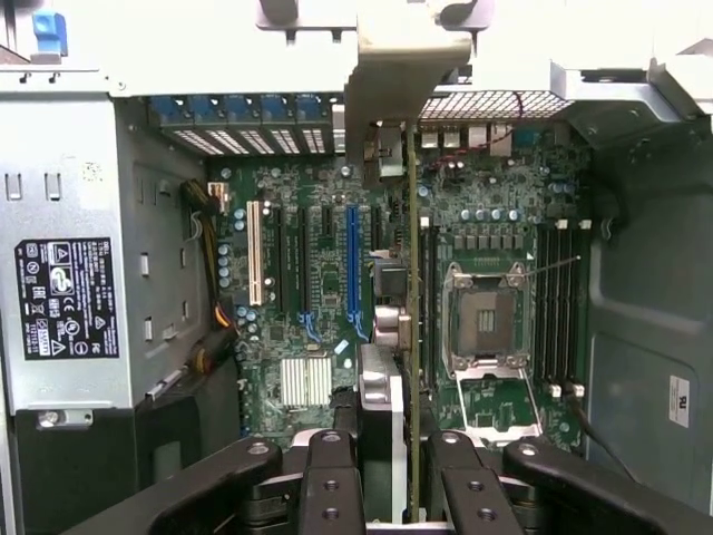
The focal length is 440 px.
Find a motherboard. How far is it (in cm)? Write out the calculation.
Pixel: (501, 206)
Opposite edges: (221, 287), (585, 287)
Span in pixels = 585 - 221 = 364 px
Actual span: about 31.6 cm
Depth = focal length * actual span / span in pixels = 440 * 31.6 / 364 = 38.2 cm
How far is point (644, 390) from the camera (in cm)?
31.8
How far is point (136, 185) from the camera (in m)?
0.247
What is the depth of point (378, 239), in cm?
37.5
